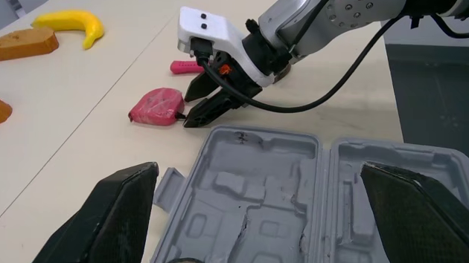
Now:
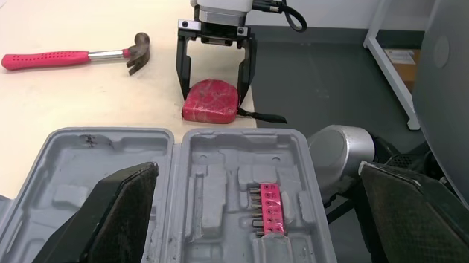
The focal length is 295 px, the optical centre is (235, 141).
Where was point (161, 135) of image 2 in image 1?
[310, 140]
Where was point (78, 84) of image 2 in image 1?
hidden
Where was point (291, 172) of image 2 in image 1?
hidden
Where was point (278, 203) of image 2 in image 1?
hidden
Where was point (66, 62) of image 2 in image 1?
hidden
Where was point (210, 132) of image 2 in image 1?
[359, 142]
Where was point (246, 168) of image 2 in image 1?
hidden
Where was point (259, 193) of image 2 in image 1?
hidden
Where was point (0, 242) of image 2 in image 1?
[177, 210]
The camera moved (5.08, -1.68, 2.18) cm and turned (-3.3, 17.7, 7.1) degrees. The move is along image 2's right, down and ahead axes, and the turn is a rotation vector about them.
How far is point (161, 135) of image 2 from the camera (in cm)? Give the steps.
In image 1: (310, 140)
Lens distortion: small
With the camera's turn undone = (310, 140) rotated by (3.3, -17.7, -7.1) degrees = (216, 120)
Disparity in x = 216 - 161 = 55 px
Pixels from centre = 216 - 235 = -19 px
Depth = (focal length · move right - pixels from centre · move ahead) / disparity = (295 · 5.08 - (-19) · 2.18) / 55 = (1498.6 - (-41.42)) / 55 = 1540.02 / 55 = 28.0 cm
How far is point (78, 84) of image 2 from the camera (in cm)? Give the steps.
In image 1: hidden, so can't triangulate
Depth by eye ≈ 37.7 cm
